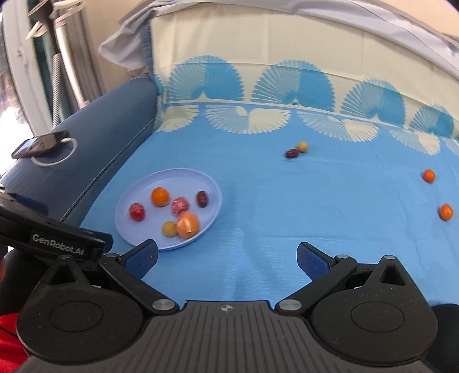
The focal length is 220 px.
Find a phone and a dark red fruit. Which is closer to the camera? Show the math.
Phone: pixel (53, 139), depth ~ 32.6 cm
Dark red fruit: pixel (136, 210), depth ~ 36.6 cm
Comparison: 32.6 < 36.6
Closer to the camera: phone
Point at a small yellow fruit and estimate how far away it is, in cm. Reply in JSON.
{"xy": [301, 147], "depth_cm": 49.1}
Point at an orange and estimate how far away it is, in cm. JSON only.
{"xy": [160, 196], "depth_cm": 38.9}
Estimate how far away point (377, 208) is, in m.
0.349
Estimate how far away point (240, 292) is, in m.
0.270
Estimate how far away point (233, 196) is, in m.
0.414
